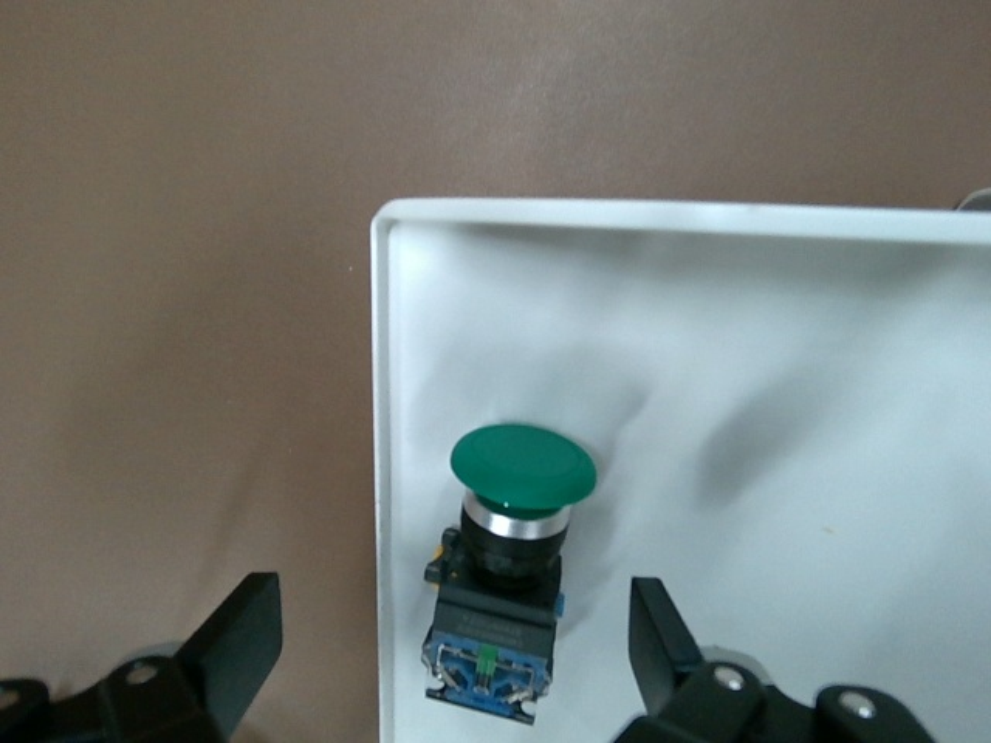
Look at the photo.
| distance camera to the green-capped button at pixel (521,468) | 0.195 metres |
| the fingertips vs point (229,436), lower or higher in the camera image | lower |
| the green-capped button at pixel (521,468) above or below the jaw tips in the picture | above |
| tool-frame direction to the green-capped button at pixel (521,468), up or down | up |
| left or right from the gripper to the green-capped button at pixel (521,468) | right |
